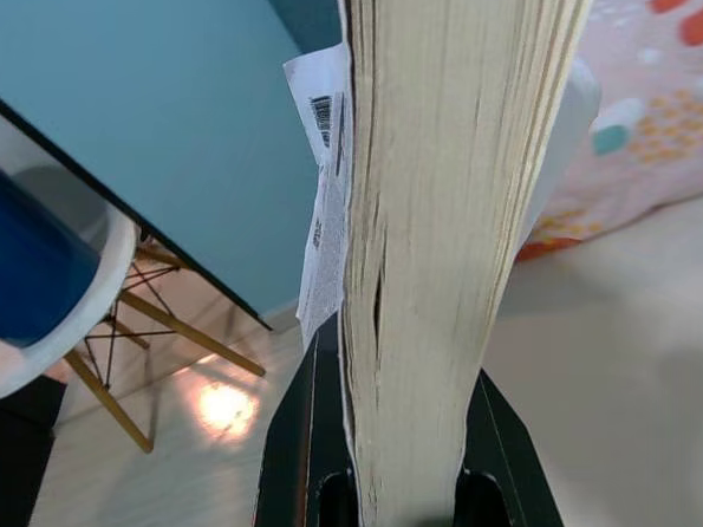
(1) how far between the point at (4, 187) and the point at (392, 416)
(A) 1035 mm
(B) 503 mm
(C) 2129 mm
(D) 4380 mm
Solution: (A) 1035 mm
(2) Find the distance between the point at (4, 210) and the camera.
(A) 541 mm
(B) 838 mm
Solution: (B) 838 mm
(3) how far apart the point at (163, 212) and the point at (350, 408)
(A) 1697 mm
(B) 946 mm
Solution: (B) 946 mm
